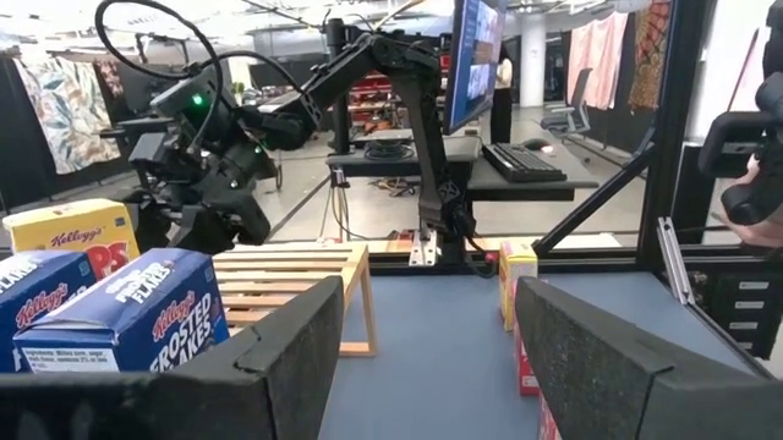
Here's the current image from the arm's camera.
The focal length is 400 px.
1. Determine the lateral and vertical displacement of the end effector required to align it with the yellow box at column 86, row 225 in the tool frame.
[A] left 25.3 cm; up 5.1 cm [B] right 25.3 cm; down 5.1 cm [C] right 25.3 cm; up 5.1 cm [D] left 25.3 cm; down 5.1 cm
D
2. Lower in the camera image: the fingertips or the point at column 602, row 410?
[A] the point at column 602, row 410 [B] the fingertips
A
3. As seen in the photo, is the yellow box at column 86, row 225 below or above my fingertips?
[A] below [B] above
B
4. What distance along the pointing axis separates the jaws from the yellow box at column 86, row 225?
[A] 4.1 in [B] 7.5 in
B
